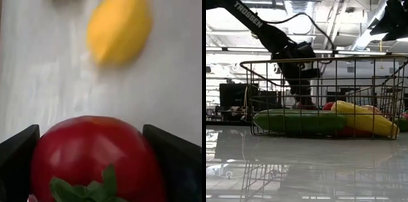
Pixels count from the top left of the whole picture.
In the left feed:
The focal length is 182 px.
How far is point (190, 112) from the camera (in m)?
0.16
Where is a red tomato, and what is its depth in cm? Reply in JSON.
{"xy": [90, 157], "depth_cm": 6.9}
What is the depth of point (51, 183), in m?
0.07
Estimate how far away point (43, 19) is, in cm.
19.9
